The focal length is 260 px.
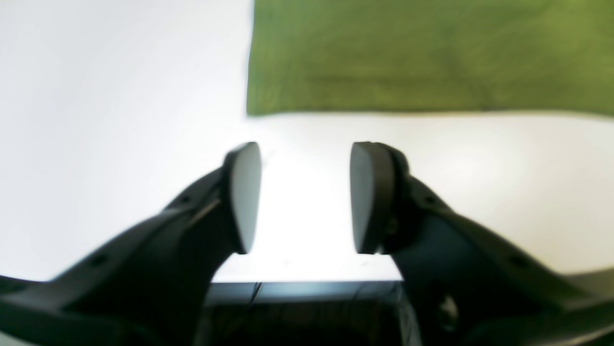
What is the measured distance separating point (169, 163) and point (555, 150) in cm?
33.5

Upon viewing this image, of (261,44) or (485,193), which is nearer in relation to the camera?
(485,193)

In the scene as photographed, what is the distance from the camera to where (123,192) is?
224mm

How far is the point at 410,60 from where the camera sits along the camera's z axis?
0.26 m

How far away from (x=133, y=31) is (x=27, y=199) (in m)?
0.20

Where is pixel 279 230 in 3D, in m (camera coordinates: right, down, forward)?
(-0.026, 0.043, 0.207)

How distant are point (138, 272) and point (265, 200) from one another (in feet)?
0.52

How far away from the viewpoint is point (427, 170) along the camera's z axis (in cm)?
21.7

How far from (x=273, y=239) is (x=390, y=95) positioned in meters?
0.17

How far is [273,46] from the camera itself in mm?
265

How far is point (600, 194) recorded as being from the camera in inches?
8.14

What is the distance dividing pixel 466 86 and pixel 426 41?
0.205 feet

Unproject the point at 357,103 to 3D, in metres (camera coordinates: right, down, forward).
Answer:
(0.042, -0.067, 0.240)

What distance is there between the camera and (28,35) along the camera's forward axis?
28.6 centimetres

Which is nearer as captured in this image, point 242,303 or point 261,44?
point 242,303

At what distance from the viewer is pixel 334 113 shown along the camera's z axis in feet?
0.78

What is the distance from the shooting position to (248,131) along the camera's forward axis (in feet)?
0.77

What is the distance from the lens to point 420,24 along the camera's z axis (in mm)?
268

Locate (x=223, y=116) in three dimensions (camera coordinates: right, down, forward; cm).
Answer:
(-8.3, -5.5, 24.2)

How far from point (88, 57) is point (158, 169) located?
6.41 inches

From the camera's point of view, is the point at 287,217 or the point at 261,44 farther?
the point at 261,44
